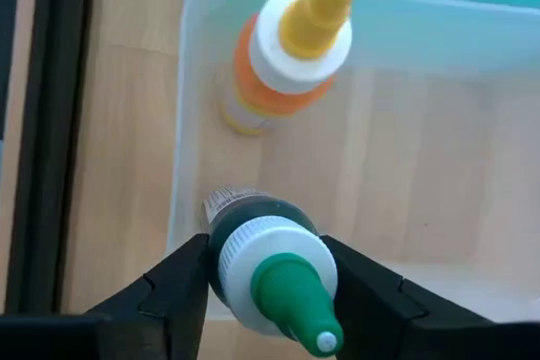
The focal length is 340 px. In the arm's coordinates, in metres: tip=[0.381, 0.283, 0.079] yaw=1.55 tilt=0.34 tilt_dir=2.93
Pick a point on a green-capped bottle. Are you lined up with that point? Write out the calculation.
Green-capped bottle: pixel (272, 268)
Spot straight below the gripper: (260, 249)
Offset right in the image ≈ -0.003 m
Offset up in the image ≈ 0.003 m
Image right, in the arm's axes = (cos(yaw), sin(yaw)) = (cos(1.55), sin(1.55)) = (0.021, 1.000)
Image up, in the arm's axes = (-sin(yaw), cos(yaw)) = (-1.000, 0.021)
Move = offset right × image right + offset up × image up = -0.003 × (0.021, 1.000) + 0.003 × (-1.000, 0.021) = (-0.003, -0.003) m
Target = tip + move = (0.381, 0.283) + (-0.003, -0.003) = (0.378, 0.280) m
Length of the move = √((-0.003)² + (-0.003)²) = 0.004 m
Lined up (within 0.02 m)? 0.004 < 0.02, so yes
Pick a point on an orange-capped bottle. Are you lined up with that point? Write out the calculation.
Orange-capped bottle: pixel (289, 56)
Spot straight below the gripper: (260, 249)
Offset right in the image ≈ 0.005 m
Offset up in the image ≈ 0.055 m
Image right, in the arm's axes = (cos(yaw), sin(yaw)) = (cos(1.55), sin(1.55)) = (0.021, 1.000)
Image up, in the arm's axes = (-sin(yaw), cos(yaw)) = (-1.000, 0.021)
Move = offset right × image right + offset up × image up = 0.005 × (0.021, 1.000) + 0.055 × (-1.000, 0.021) = (-0.055, 0.006) m
Target = tip + move = (0.381, 0.283) + (-0.055, 0.006) = (0.326, 0.289) m
Length of the move = √((-0.055)² + 0.006²) = 0.055 m
Lined up (within 0.02 m)? 0.055 ≥ 0.02, so no
